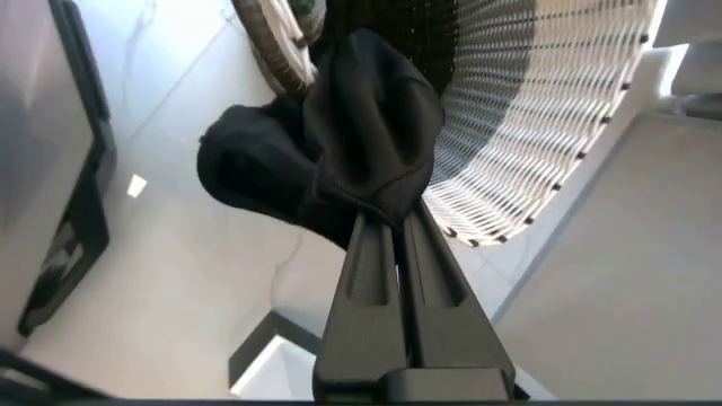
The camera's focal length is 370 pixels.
The 3D distance between point (x=478, y=94) and point (x=666, y=296) comes to 68.4cm.
From the lens, point (x=163, y=187) is about 66.1cm away.
The camera is separated from point (x=666, y=296) by 79.6cm.
A straight line from point (x=163, y=187) to point (x=609, y=186) would be 110.9cm long.
Between point (x=459, y=230) and point (x=295, y=293), the greater distance from the camera belongs to point (x=295, y=293).
distance from point (x=216, y=213) to point (x=459, y=230) is roughly 50.6cm
Relative to point (x=478, y=94), point (x=609, y=186) is further back by 48.9cm.
